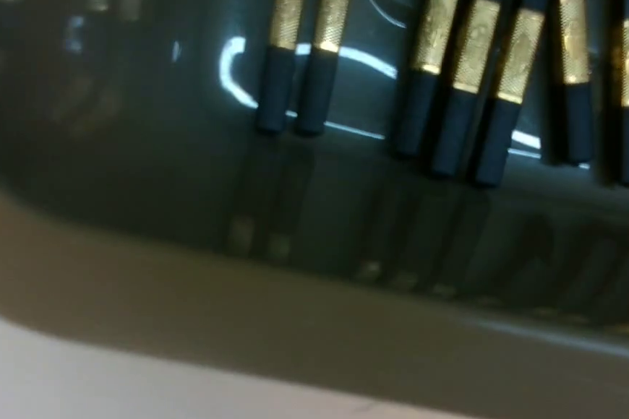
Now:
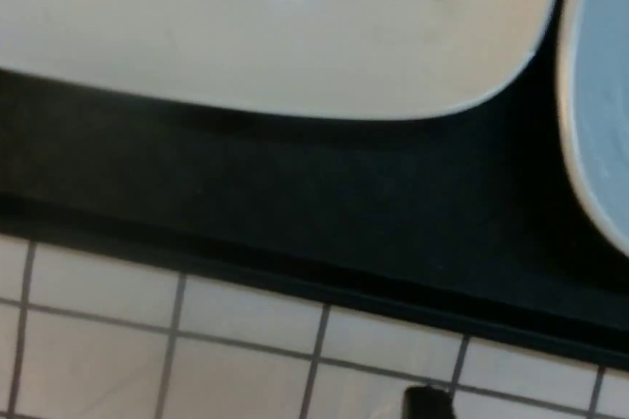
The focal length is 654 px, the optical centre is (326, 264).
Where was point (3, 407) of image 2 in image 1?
out of view
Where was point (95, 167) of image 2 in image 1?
out of view
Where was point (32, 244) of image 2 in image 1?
out of view
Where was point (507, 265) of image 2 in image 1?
out of view
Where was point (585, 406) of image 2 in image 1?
out of view
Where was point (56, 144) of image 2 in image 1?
out of view
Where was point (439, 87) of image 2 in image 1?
out of view
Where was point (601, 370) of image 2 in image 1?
out of view
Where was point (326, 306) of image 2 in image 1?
out of view
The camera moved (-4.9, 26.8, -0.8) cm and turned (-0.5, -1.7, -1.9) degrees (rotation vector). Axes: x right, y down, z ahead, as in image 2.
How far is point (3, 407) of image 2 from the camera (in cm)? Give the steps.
Same point in image 1: out of view, so can't triangulate
Estimated depth ≈ 20.0 cm
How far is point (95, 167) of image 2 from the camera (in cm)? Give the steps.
Same point in image 1: out of view, so can't triangulate
Estimated depth ≈ 18.8 cm
